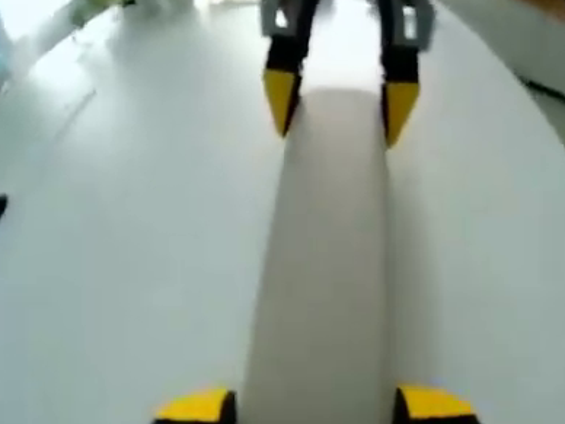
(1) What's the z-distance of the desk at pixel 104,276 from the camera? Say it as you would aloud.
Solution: one hundred sixty-seven millimetres
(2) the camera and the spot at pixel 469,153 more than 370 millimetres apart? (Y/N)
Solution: N
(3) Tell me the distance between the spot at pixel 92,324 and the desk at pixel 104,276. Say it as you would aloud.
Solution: thirty-two millimetres
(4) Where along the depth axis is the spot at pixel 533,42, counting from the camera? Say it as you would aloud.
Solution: one thousand four hundred fourteen millimetres
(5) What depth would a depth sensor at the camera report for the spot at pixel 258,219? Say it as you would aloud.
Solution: one hundred eighty millimetres
